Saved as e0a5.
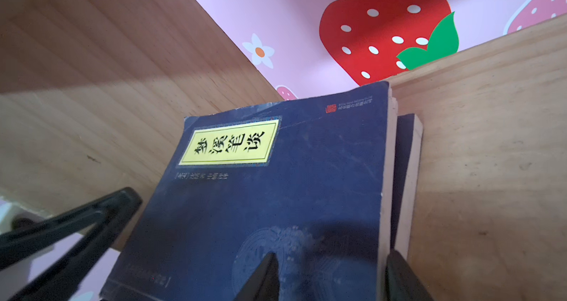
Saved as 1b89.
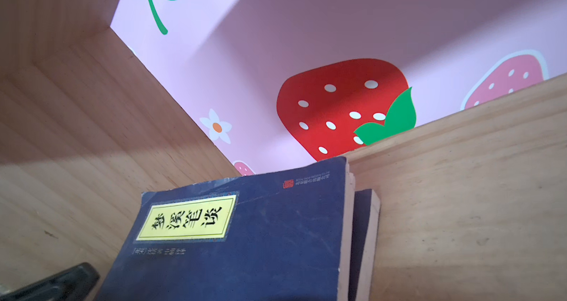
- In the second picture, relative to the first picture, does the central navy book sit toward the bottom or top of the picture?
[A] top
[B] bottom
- B
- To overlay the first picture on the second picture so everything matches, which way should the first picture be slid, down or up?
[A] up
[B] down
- B
